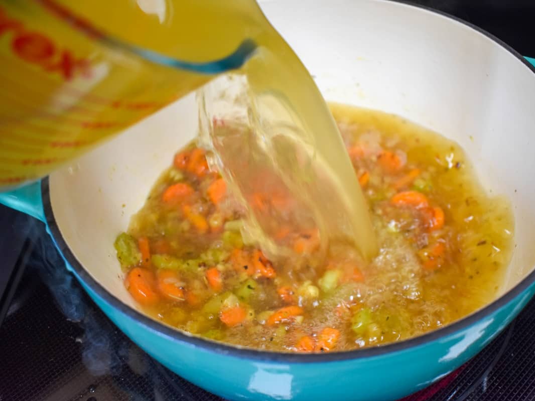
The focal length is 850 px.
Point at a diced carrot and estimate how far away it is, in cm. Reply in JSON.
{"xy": [410, 199], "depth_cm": 45.1}
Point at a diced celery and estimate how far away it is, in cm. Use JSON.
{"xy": [127, 250], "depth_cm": 42.0}
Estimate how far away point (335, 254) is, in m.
0.427
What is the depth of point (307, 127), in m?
0.402
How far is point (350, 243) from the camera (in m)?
0.427
